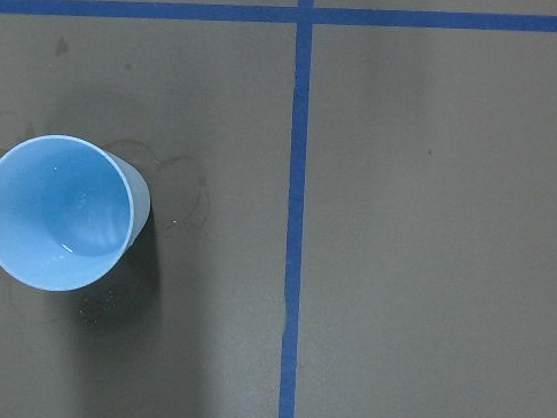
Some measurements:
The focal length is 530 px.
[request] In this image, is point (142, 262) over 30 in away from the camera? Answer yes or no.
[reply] No
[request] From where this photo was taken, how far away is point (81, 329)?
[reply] 0.348 m
